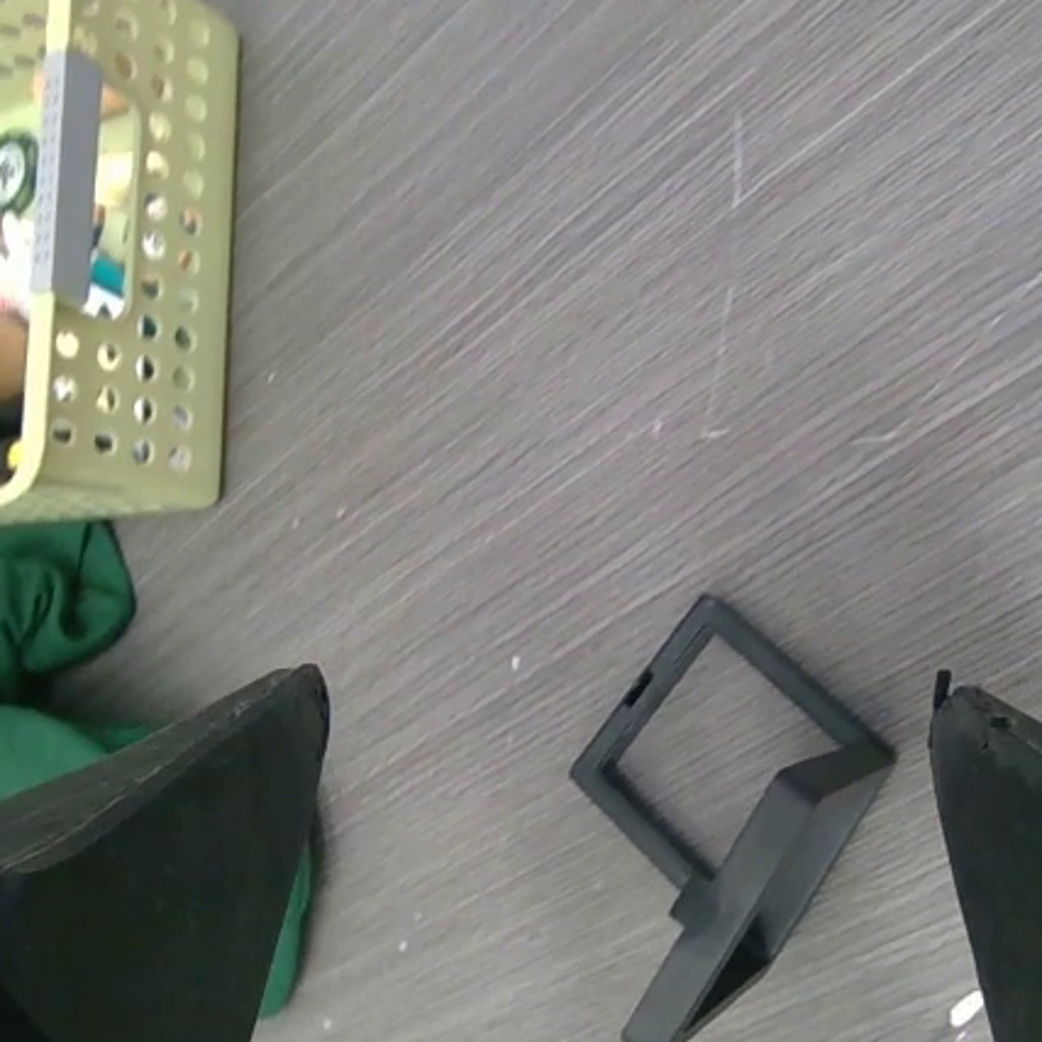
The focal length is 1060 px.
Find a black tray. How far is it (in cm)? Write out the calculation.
Position in the image: (628, 713)
Endpoints: (583, 752), (802, 916)
Apparent size = sqrt((802 - 583)^2 + (916 - 752)^2) = 274 px
Real size ≈ 7.8 cm
Distance from the camera = focal length * real size / apparent size = 1060 * 7.8 / 274 = 30.2 cm
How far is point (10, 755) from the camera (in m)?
0.36
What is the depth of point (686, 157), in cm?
31.9
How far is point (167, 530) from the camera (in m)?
0.41
